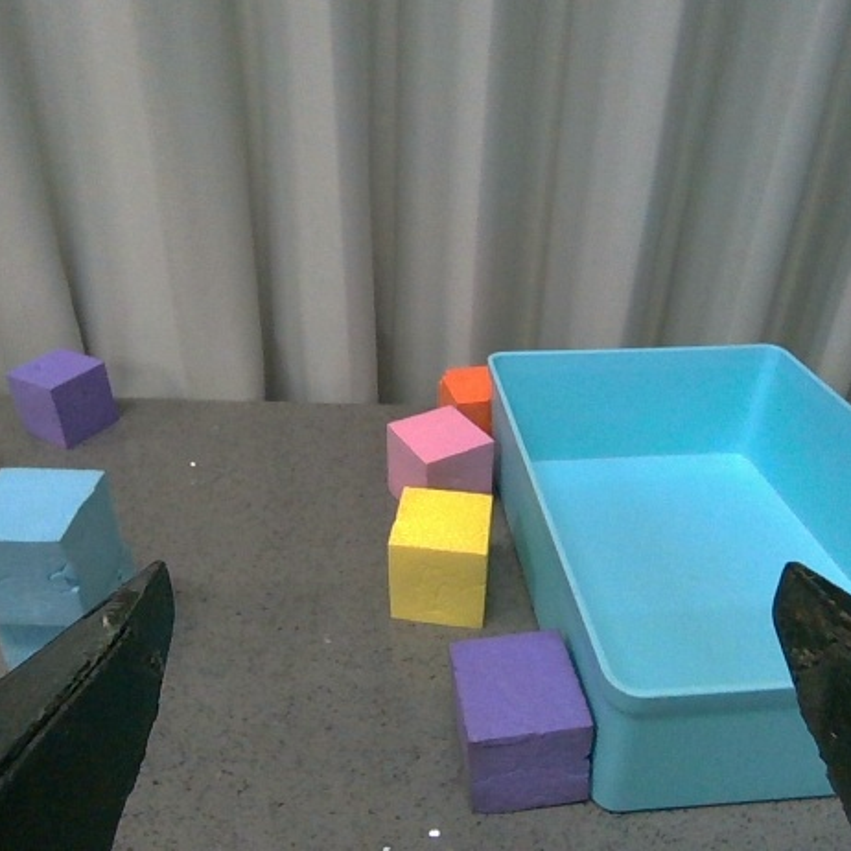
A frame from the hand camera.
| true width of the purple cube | 2.4in. |
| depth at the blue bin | 21.0in. |
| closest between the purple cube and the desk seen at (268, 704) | The purple cube. |
